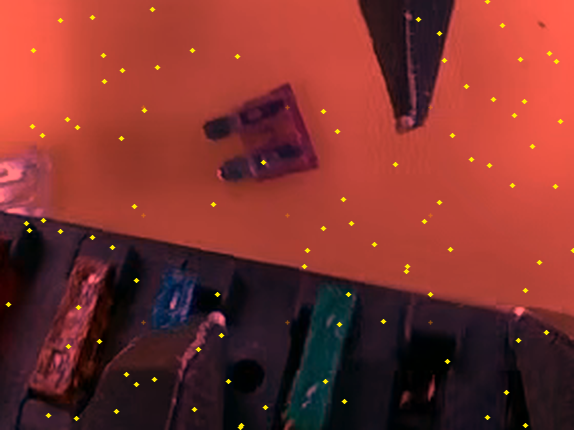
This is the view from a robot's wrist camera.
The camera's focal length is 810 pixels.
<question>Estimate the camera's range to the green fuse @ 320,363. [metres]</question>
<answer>0.110 m.</answer>
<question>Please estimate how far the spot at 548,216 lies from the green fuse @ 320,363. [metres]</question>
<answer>0.064 m.</answer>
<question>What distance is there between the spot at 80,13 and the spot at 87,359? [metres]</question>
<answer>0.088 m.</answer>
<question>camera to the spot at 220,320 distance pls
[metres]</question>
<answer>0.110 m.</answer>
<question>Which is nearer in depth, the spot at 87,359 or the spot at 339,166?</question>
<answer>The spot at 87,359.</answer>
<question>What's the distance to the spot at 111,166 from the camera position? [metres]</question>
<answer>0.158 m.</answer>
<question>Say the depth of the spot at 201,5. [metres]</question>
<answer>0.174 m.</answer>
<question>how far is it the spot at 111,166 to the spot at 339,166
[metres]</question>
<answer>0.043 m.</answer>
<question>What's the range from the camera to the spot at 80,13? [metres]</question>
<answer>0.173 m.</answer>
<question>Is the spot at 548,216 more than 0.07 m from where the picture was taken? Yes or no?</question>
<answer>Yes.</answer>
